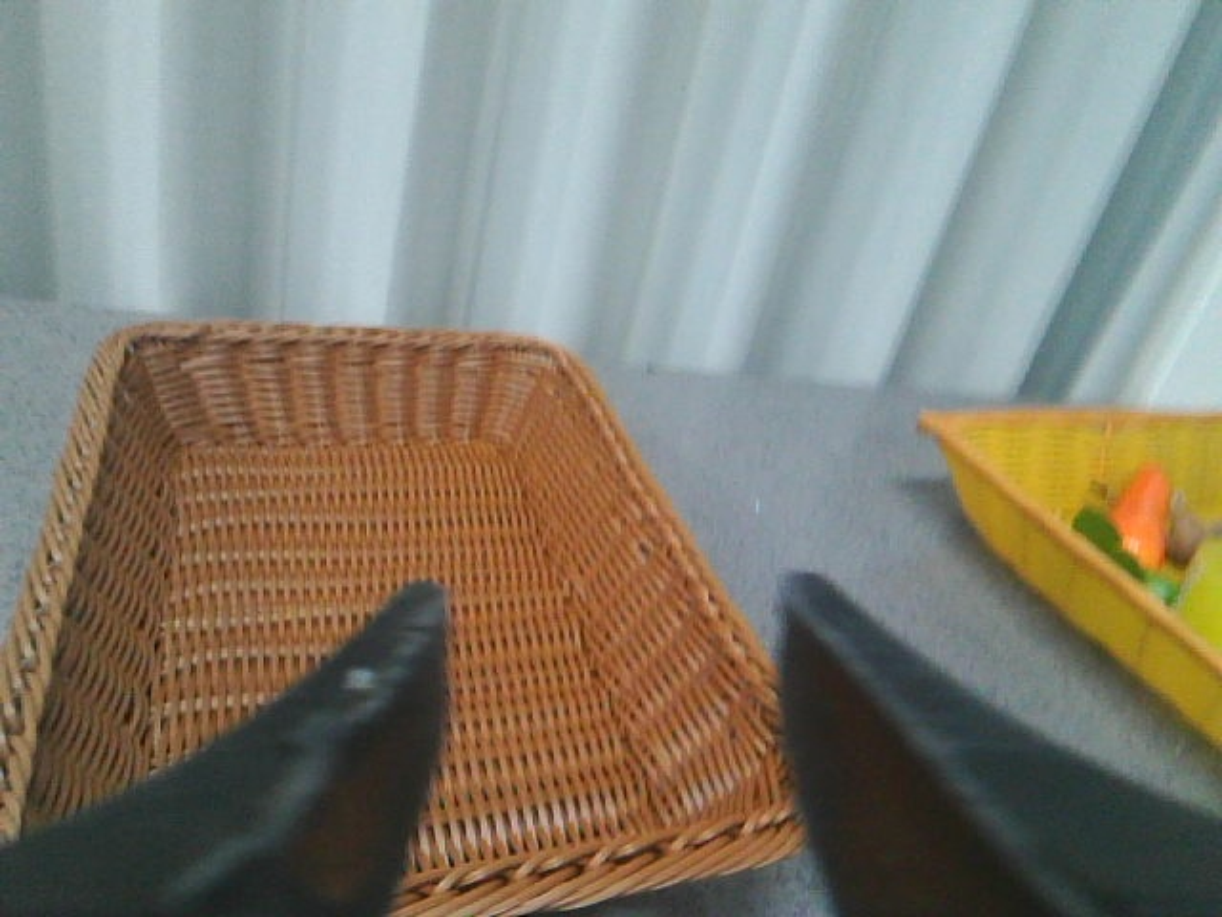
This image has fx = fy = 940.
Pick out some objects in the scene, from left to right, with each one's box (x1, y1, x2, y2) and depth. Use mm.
1. brown wicker basket: [0, 323, 802, 913], 434 mm
2. yellow plastic bin: [920, 409, 1222, 745], 588 mm
3. green vegetable: [1073, 506, 1180, 604], 532 mm
4. orange carrot: [1111, 462, 1172, 569], 574 mm
5. brown vegetable: [1167, 491, 1222, 565], 589 mm

